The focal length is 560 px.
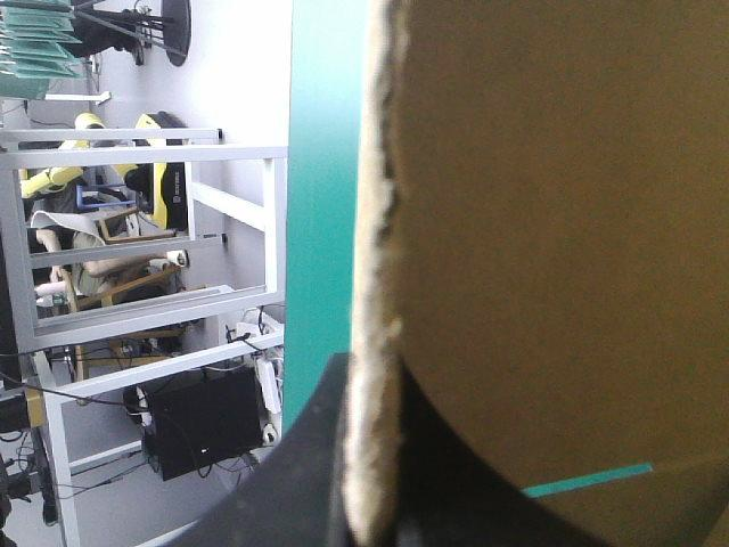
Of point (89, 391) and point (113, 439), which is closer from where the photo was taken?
point (89, 391)

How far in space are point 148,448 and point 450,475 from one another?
2458 mm

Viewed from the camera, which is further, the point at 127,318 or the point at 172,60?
the point at 172,60

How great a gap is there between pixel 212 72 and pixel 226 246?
0.987 meters

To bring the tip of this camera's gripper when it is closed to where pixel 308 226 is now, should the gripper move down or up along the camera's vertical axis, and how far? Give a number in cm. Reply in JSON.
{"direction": "up", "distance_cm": 5.2}

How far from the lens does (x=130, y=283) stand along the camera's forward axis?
3.647 m

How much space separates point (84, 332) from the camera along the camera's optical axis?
1850mm

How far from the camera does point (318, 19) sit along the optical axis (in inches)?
20.42

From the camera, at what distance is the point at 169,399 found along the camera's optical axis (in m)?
2.227

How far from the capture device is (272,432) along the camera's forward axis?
2.579 meters

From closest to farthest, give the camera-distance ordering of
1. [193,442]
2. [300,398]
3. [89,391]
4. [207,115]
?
[300,398]
[89,391]
[193,442]
[207,115]

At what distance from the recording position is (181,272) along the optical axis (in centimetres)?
400.4

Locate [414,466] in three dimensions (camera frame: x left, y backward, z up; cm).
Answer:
(-0.7, -7.5, -2.9)

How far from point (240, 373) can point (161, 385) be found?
339 mm

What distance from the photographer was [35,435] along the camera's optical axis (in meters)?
2.127

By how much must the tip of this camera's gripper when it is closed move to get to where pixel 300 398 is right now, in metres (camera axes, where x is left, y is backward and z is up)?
(0.070, -0.527, -0.144)

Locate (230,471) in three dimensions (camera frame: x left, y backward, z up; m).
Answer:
(0.708, -3.106, -1.238)

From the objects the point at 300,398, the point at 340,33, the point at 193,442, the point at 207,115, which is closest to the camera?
the point at 340,33

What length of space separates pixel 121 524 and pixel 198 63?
96.75 inches

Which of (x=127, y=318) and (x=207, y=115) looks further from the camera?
(x=207, y=115)

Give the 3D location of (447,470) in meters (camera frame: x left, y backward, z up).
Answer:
(-0.011, -0.074, -0.029)

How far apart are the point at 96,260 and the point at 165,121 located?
1.011 meters

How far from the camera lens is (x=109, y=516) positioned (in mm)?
2560

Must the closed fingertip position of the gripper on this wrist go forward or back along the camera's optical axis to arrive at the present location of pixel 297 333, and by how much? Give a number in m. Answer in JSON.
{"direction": "forward", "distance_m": 0.511}

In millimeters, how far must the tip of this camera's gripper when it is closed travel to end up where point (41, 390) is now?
2050

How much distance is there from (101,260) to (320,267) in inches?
132.94

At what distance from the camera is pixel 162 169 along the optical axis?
3484 millimetres
